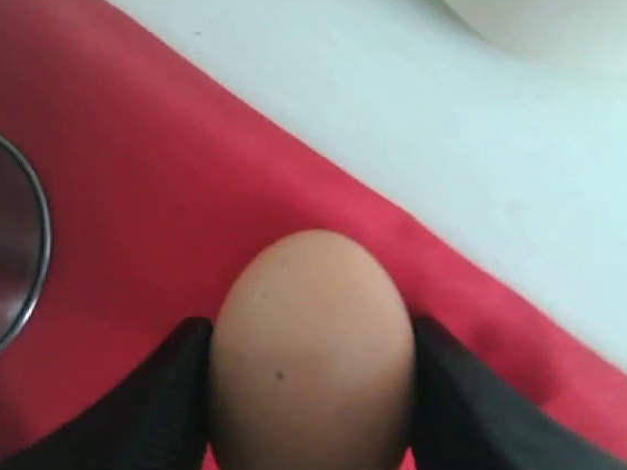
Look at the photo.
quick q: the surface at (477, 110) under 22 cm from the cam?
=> Yes
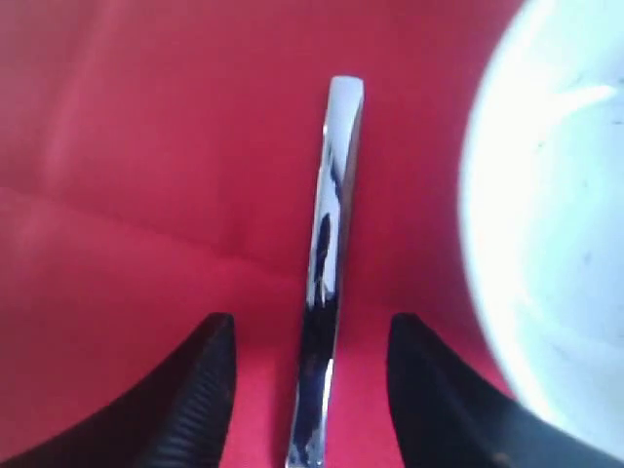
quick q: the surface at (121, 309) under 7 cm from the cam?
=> No
